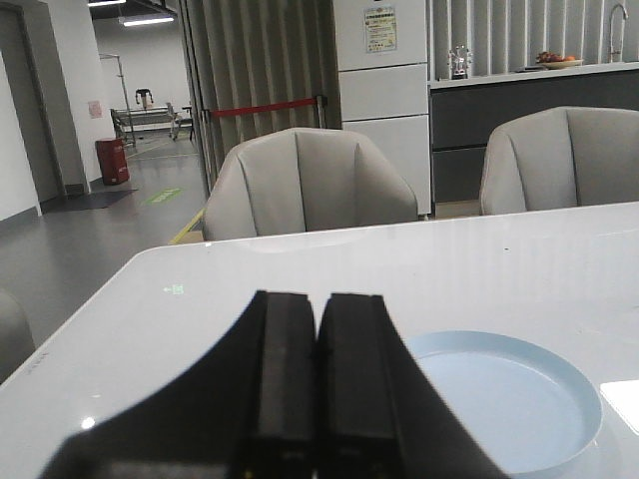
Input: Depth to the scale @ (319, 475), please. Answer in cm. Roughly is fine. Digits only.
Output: Scale not visible.
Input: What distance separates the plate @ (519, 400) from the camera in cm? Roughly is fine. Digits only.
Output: 41
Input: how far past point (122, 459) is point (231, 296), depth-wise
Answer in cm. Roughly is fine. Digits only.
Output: 61
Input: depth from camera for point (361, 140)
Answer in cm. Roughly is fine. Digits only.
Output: 121
